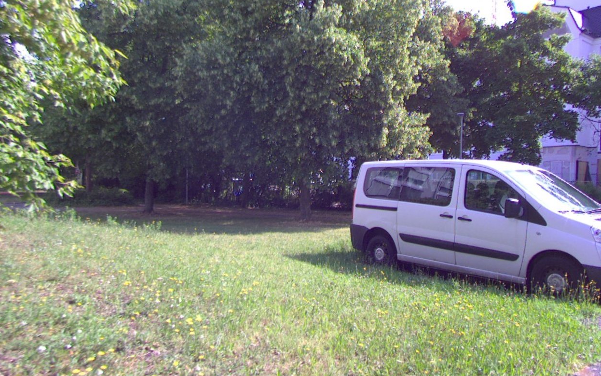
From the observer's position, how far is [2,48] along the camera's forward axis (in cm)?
330

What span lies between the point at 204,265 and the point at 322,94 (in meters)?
9.06

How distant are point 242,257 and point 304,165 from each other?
8865mm

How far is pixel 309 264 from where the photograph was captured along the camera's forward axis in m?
7.64

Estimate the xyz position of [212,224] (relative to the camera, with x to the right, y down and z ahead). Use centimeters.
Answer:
(-304, 121, 1648)

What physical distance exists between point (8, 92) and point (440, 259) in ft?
19.8

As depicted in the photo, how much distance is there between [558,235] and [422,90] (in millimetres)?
17609

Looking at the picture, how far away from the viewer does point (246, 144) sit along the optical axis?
1629 cm

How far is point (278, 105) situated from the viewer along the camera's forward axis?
14.9 meters

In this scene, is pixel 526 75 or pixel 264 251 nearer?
pixel 264 251

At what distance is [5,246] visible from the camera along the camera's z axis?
5.75 m

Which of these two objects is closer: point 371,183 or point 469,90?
point 371,183

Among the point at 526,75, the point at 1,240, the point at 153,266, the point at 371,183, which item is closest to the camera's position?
the point at 153,266

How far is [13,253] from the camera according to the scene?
5399mm

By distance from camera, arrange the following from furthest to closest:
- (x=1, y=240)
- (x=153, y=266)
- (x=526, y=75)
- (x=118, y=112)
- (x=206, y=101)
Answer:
(x=526, y=75) → (x=118, y=112) → (x=206, y=101) → (x=1, y=240) → (x=153, y=266)

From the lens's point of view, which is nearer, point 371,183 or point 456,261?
point 456,261

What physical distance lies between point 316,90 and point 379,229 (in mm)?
7031

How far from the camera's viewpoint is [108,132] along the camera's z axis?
18.2 m

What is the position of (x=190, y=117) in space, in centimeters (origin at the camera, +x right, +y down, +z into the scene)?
(-400, -248, 1738)

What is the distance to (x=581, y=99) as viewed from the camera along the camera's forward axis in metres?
21.3

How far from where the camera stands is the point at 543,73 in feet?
69.1

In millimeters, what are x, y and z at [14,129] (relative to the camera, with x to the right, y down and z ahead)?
(-20137, -3997, 33416)

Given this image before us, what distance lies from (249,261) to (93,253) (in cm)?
220
